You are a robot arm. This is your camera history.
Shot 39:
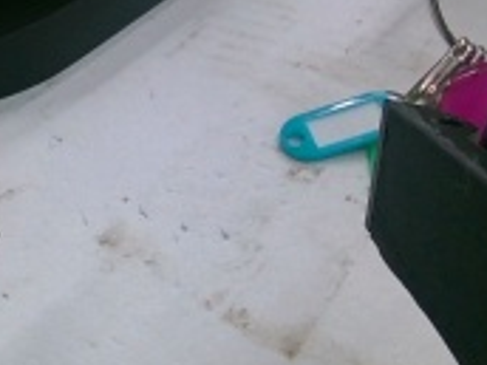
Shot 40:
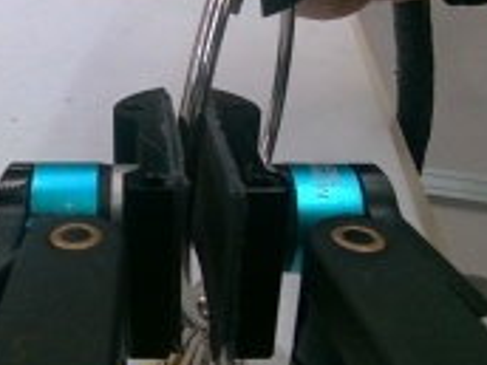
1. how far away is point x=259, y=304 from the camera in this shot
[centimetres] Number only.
9
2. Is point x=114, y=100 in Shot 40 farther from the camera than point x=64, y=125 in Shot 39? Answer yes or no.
yes
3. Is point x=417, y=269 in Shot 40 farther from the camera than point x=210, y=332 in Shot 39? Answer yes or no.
no
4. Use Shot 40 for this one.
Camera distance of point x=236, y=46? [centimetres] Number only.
39
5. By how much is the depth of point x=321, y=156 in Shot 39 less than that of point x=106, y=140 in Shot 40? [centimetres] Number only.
6
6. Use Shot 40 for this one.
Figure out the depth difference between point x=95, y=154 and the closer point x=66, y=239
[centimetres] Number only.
22
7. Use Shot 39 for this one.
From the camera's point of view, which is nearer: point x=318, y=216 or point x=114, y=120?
point x=318, y=216
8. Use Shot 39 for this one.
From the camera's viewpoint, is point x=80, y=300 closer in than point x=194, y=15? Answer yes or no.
yes
